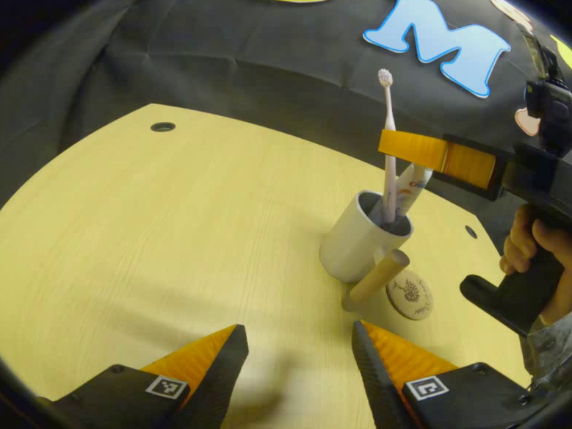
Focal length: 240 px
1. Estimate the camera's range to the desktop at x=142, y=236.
23.7cm from the camera.
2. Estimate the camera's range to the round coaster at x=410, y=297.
29.0cm from the camera.
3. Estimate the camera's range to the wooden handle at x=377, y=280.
20.3cm from the camera.
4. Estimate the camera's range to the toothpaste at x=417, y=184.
21.0cm from the camera.
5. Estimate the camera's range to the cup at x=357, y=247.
24.4cm from the camera.
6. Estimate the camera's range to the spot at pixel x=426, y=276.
34.5cm from the camera.
